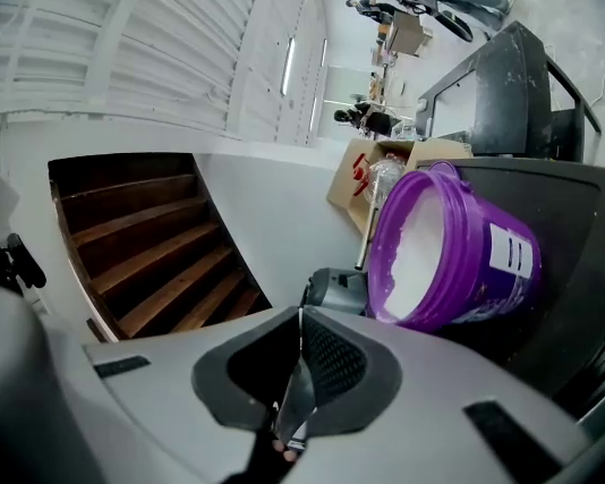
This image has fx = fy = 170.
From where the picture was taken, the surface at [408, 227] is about 0.22 m away.
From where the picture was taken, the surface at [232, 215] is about 1.62 m away.
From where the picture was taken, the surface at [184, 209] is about 1.26 m away.
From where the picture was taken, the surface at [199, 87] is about 1.22 m away.
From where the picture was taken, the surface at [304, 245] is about 1.63 m away.
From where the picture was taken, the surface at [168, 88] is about 0.92 m away.
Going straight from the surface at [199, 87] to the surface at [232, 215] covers 1.46 m.
